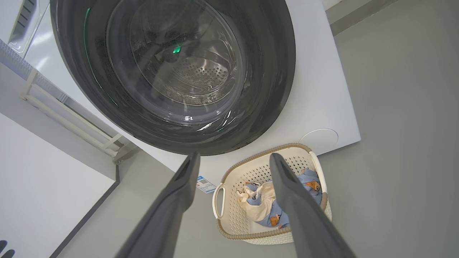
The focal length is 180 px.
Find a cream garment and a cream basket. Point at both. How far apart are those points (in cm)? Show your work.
Cream garment: at (257, 212), depth ~ 47.7 cm
Cream basket: at (251, 170), depth ~ 56.6 cm
Difference across the image ~ 9.2 cm
Depth difference = 56.6 - 47.7 = 8.9 cm
Straight-line distance = sqrt(difference across the image**2 + depth difference**2) = sqrt(9.2**2 + 8.9**2) = 12.8 cm
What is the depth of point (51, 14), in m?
0.285
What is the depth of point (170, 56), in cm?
40.4
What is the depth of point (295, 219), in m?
0.071
